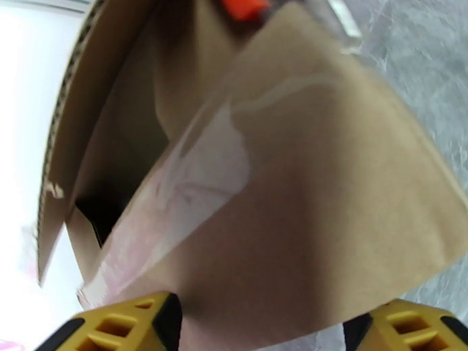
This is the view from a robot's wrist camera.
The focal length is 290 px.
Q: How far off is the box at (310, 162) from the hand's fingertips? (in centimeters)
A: It measures 6.1 cm.
